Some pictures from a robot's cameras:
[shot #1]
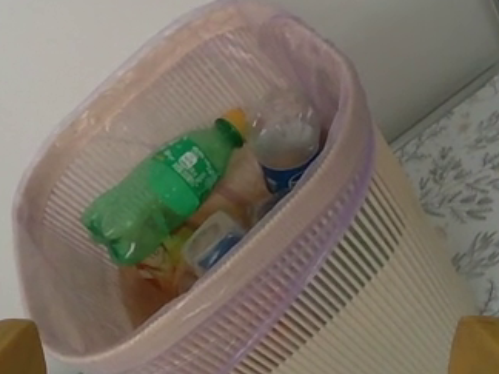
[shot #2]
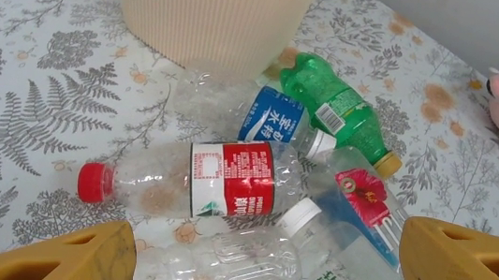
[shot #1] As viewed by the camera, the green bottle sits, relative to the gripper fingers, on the left.
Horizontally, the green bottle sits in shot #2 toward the right.
